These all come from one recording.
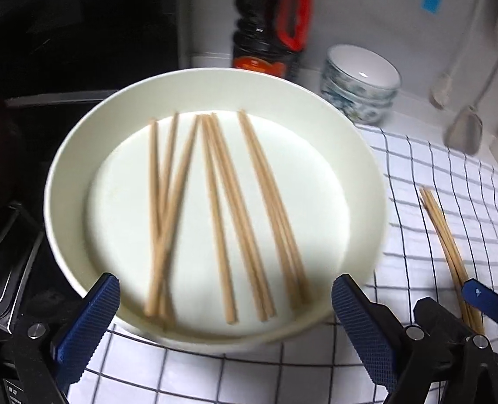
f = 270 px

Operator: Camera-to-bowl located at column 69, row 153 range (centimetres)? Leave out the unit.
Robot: 20.0
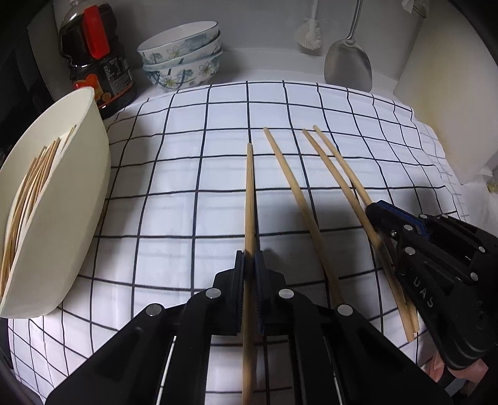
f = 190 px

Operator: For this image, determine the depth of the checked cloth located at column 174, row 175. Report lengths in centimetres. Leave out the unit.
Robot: 16.1
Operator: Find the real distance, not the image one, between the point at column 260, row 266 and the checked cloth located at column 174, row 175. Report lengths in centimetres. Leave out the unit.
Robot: 11.3
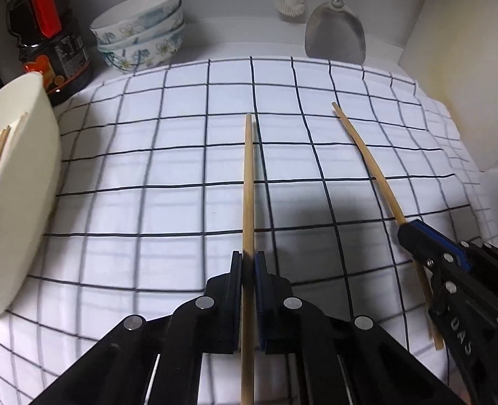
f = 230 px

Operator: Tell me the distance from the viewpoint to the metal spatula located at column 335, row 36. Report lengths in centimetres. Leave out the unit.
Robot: 22.1
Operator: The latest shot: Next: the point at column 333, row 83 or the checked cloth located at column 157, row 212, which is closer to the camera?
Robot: checked cloth located at column 157, row 212
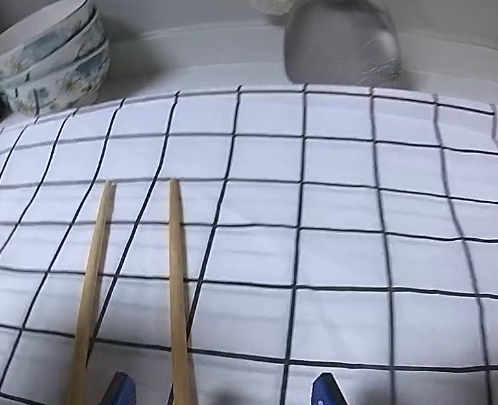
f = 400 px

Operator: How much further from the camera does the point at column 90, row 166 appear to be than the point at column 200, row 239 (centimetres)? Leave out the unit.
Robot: 5.7
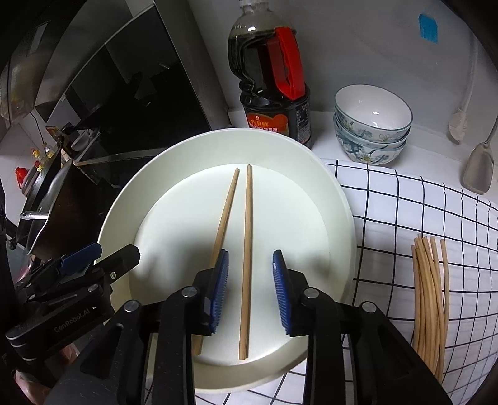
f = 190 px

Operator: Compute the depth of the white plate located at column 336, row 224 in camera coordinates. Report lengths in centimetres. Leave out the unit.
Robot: 16.2
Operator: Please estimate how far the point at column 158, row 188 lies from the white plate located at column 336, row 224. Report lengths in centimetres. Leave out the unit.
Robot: 24.7
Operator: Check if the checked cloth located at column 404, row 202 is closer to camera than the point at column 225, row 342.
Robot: no
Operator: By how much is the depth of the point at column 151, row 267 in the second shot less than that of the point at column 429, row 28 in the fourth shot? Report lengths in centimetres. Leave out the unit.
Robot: 22.7
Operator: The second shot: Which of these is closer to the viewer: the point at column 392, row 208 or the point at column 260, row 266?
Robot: point at column 260, row 266
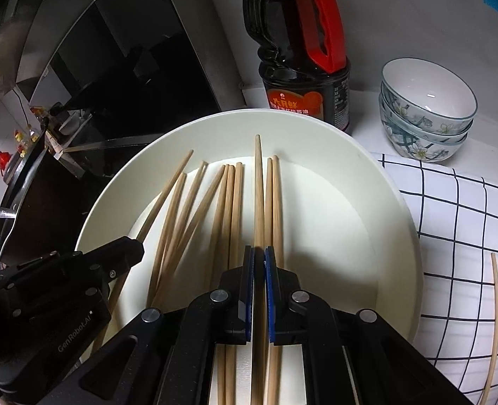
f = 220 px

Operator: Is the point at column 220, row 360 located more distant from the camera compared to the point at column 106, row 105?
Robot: no
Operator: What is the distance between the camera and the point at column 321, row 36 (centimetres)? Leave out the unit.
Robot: 15.0
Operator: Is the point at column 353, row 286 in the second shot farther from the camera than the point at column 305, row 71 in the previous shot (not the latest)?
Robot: no
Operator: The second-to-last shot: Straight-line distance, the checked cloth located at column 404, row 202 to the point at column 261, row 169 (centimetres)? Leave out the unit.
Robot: 20.7
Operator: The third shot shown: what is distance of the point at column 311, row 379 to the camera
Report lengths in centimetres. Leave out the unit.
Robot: 4.4
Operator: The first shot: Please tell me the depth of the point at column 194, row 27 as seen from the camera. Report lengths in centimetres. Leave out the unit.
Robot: 36.1
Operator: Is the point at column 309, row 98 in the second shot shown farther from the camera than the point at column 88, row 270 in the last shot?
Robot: yes
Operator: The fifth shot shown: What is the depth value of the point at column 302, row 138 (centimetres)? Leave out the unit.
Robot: 26.4
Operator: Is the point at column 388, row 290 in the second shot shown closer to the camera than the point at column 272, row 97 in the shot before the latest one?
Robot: yes
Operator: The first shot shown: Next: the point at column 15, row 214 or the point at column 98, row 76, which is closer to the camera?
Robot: point at column 15, row 214
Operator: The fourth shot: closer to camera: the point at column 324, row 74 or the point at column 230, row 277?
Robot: point at column 230, row 277
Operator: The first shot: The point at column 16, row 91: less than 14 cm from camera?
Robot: no
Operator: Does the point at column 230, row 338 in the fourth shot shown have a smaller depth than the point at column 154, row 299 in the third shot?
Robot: no
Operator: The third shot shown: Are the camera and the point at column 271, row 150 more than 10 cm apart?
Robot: yes
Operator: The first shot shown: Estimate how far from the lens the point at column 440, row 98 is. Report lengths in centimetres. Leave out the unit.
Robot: 39.4
